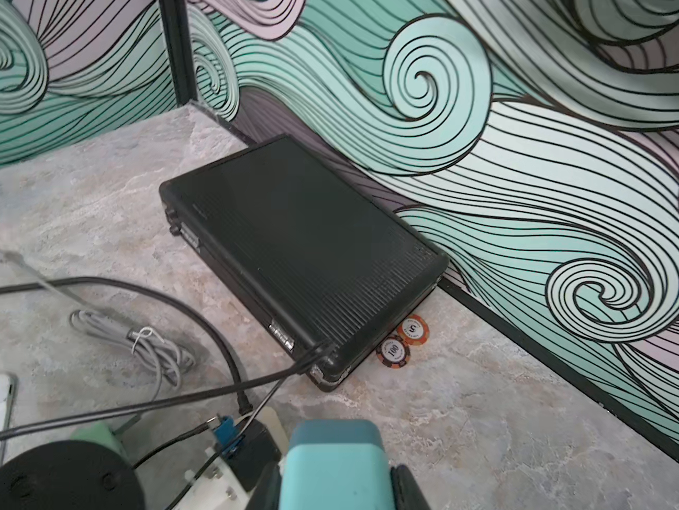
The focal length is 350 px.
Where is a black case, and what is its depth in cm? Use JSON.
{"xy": [326, 266], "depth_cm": 38.4}
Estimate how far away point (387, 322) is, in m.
0.366
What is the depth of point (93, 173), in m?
0.492
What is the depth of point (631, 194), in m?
0.343
